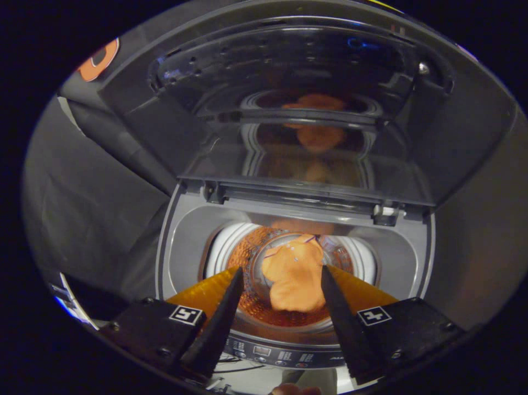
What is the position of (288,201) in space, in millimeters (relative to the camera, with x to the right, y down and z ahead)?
(29, 6, 212)

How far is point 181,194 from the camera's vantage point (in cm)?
24.8

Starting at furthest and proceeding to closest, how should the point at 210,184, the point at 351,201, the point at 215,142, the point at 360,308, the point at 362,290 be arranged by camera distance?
the point at 210,184 > the point at 351,201 > the point at 215,142 > the point at 362,290 > the point at 360,308

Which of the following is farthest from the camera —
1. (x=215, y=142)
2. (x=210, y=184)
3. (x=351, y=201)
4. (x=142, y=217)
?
(x=142, y=217)

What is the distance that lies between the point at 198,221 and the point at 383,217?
0.831 ft

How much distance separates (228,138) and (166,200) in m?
1.037

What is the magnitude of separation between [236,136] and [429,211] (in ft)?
0.785

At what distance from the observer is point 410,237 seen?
0.488 ft

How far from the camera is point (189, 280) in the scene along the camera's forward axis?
0.777ft

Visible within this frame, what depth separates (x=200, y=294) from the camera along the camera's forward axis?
0.096 m

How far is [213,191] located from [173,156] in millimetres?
77

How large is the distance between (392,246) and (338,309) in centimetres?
14.3

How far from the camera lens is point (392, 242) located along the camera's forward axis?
16.8cm

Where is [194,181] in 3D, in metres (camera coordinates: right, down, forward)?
(-0.100, -0.026, 0.239)

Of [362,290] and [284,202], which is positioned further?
[284,202]

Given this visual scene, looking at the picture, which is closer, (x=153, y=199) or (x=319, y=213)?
(x=319, y=213)

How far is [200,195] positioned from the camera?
242 millimetres

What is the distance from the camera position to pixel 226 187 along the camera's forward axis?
0.234 m

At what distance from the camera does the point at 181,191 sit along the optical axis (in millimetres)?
248

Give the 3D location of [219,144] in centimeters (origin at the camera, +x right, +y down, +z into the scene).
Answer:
(-4.5, -6.0, 16.3)

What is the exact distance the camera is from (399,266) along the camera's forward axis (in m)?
0.152

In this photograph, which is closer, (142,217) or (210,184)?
(210,184)

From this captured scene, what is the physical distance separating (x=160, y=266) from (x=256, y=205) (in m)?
0.189
